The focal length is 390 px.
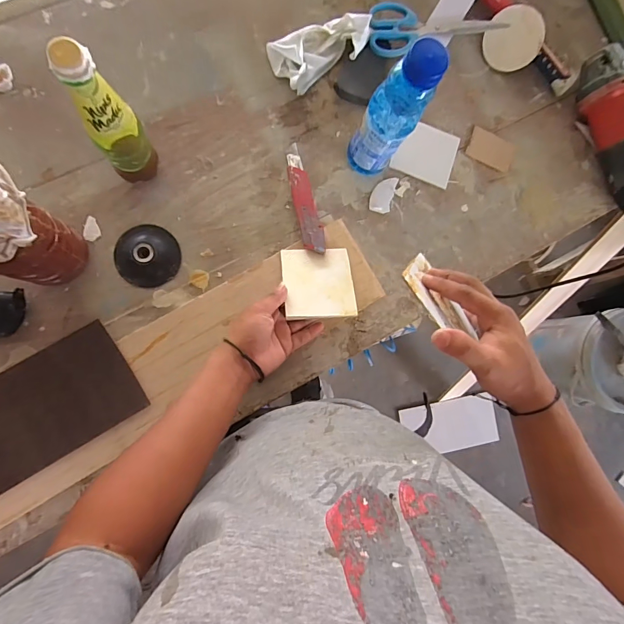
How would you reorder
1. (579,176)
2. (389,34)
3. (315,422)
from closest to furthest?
(315,422), (389,34), (579,176)

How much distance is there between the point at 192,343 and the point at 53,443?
0.204m

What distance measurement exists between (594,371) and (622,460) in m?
0.762

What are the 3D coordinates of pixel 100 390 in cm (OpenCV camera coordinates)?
(-26.8, 10.0, 49.6)

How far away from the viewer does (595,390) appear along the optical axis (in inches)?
44.91

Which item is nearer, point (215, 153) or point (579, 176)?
point (215, 153)

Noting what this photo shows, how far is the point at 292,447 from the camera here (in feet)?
1.150

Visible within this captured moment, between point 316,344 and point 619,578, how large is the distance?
1.263ft

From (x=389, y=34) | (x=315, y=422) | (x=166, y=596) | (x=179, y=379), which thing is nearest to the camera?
(x=166, y=596)

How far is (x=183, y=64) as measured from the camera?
1.819ft

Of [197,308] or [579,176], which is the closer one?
[197,308]

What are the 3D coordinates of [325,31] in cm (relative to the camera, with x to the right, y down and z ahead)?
(2.0, -40.7, 57.4)

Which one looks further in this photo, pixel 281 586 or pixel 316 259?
pixel 316 259

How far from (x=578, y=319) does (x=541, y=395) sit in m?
1.116

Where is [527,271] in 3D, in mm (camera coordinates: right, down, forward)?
(800, -149, 1443)

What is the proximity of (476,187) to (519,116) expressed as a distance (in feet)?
0.458

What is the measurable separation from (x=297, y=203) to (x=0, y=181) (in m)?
0.324

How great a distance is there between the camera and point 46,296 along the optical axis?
51.0 cm

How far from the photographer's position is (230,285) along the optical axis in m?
0.533

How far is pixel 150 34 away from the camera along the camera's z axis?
548 mm

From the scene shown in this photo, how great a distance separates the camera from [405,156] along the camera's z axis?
586 millimetres

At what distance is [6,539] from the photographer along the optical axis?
479mm

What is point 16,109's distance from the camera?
1.695 feet
